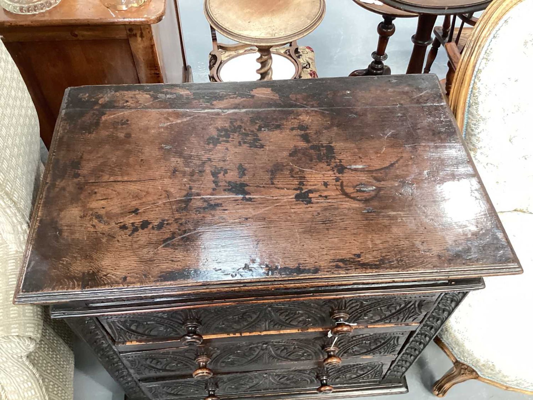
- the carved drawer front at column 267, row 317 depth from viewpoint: 1.23 m
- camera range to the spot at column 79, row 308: 1.14 m
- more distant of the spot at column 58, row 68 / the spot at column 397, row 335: the spot at column 58, row 68
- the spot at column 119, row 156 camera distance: 1.25 m
